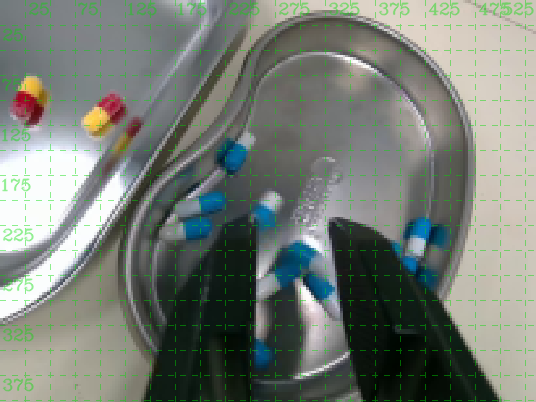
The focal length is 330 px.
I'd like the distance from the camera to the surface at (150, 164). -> 12.1 centimetres
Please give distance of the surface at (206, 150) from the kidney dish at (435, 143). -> 11.5 centimetres
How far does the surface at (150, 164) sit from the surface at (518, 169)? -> 20.2 centimetres
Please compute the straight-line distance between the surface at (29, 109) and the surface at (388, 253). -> 15.5 centimetres
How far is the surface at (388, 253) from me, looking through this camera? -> 7.6 centimetres
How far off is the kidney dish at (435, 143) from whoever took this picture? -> 16.3 centimetres
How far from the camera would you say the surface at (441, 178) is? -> 15.5 centimetres
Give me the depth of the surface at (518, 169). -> 18.8 centimetres
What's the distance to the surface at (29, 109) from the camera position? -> 13.9 centimetres
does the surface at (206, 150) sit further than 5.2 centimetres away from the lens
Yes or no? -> Yes
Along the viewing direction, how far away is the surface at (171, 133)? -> 12.6 centimetres
